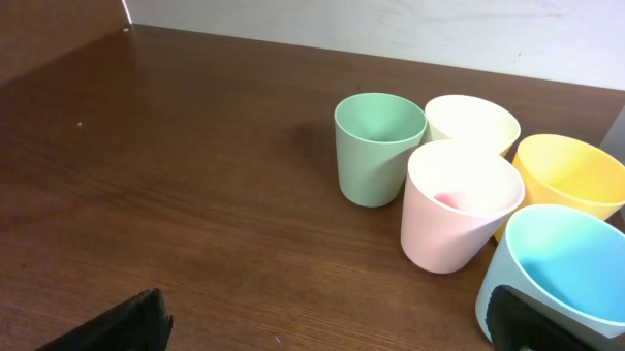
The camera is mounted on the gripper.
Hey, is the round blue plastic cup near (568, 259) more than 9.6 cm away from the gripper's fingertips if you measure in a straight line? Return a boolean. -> True
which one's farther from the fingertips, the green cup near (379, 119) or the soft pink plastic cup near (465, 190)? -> green cup
